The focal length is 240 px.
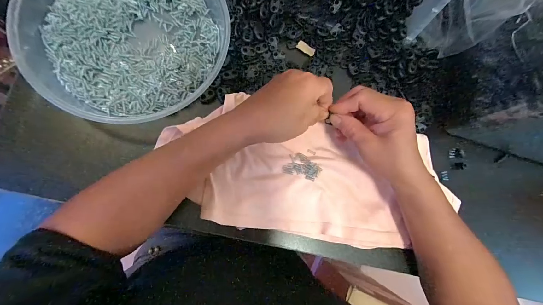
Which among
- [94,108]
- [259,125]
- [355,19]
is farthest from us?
[355,19]

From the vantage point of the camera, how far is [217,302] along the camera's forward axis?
1.152 feet

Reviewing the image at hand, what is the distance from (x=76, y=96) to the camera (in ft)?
0.93

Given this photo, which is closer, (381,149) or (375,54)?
(381,149)

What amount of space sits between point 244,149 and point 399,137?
17.2cm

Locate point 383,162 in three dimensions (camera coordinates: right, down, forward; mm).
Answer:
(115, 10, 247)

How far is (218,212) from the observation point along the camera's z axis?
27.3cm

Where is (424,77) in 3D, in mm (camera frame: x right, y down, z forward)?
(212, -104, 332)

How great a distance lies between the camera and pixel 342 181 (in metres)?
0.31

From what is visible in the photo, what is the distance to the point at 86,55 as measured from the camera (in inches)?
11.61

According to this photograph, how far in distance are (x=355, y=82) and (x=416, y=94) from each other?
0.09 m

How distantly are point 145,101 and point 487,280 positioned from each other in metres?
0.43

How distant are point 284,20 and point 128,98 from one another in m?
0.23

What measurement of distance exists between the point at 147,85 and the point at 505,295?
1.538ft

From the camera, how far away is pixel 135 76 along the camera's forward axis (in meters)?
0.30

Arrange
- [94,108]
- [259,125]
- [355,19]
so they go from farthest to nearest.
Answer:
1. [355,19]
2. [94,108]
3. [259,125]

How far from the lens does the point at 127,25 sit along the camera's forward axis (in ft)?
1.02

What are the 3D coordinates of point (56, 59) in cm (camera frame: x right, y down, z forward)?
(-25.7, -11.1, 28.7)

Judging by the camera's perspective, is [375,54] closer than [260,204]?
No

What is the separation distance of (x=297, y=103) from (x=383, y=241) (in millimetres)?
210

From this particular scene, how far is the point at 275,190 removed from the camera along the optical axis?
0.30 metres

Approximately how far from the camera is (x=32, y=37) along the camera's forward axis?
271 mm
